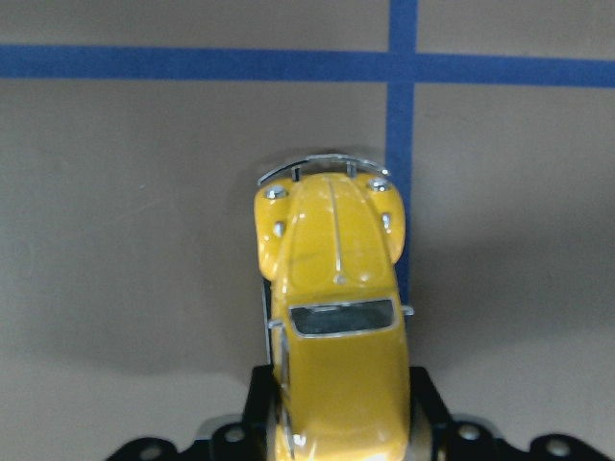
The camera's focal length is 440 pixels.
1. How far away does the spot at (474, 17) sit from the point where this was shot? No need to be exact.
Roughly 6 inches from the viewpoint.
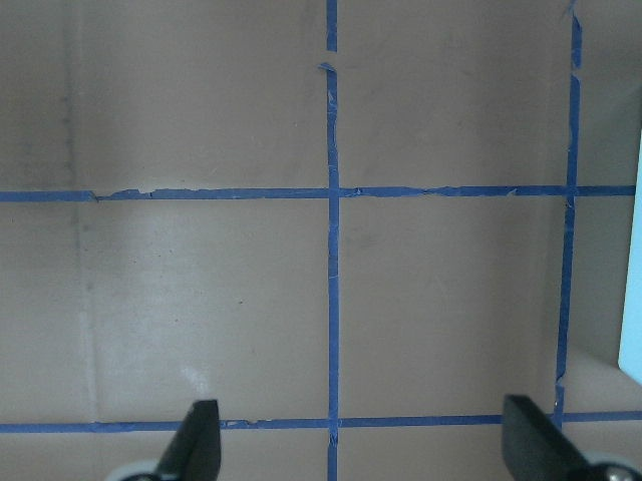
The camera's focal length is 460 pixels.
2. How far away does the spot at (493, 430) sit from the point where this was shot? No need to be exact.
Roughly 19 inches from the viewpoint.
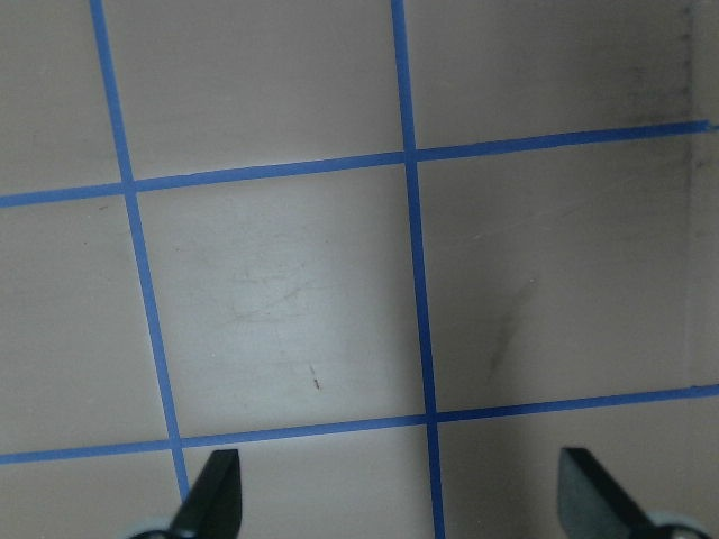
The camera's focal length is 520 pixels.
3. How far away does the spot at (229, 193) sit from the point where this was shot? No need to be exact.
Roughly 18 inches from the viewpoint.
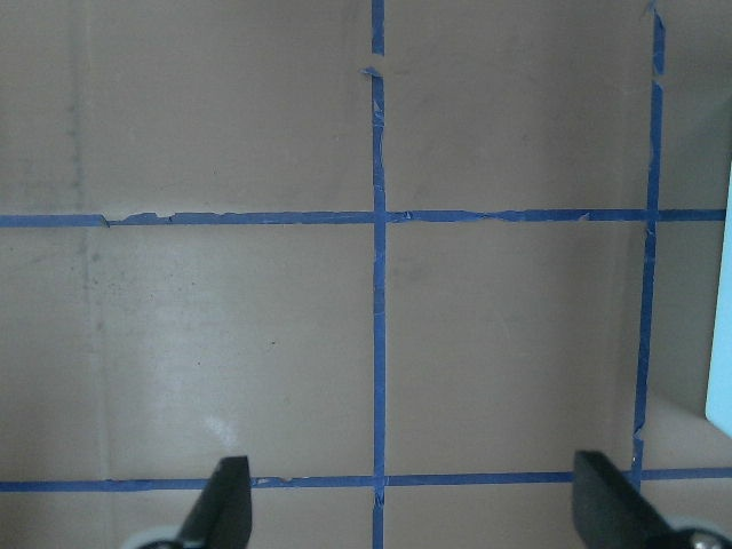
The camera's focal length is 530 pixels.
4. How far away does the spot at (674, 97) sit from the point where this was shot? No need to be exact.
Roughly 18 inches from the viewpoint.
